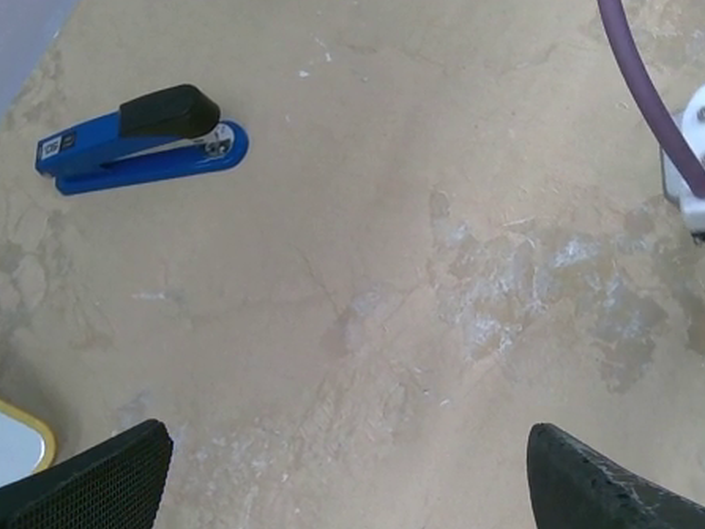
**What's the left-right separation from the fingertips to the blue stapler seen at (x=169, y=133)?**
Left: 130 mm

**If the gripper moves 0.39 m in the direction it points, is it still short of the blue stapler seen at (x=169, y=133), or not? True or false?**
False

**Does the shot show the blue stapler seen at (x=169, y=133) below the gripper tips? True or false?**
False

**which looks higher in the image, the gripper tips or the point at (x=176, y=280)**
The point at (x=176, y=280)

